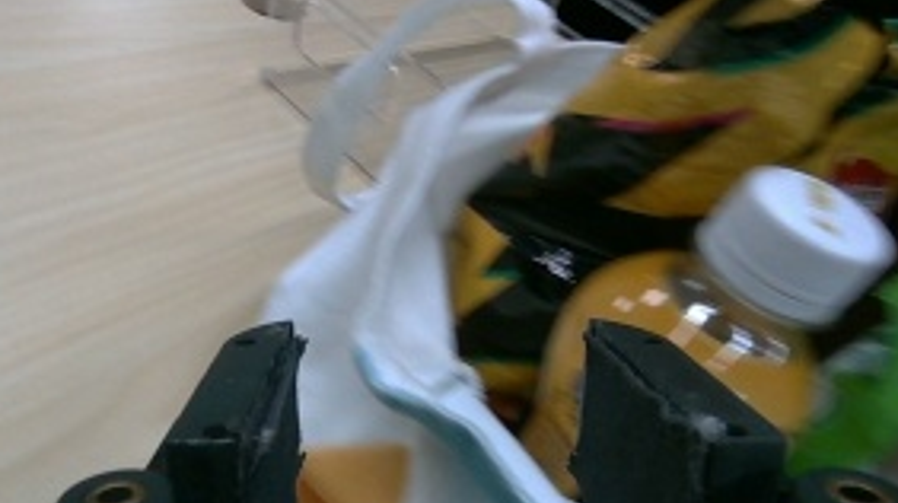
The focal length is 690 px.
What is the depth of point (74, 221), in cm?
31.3
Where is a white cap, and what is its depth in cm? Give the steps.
Pixel: (797, 237)
Endpoints: (736, 188), (848, 301)
Apparent size = sqrt((848 - 736)^2 + (301 - 188)^2) = 159 px
Actual size: about 3.1 cm
Depth = focal length * actual size / apparent size = 690 * 3.1 / 159 = 13.5 cm
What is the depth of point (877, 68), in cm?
16.8
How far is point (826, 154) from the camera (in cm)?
17.5
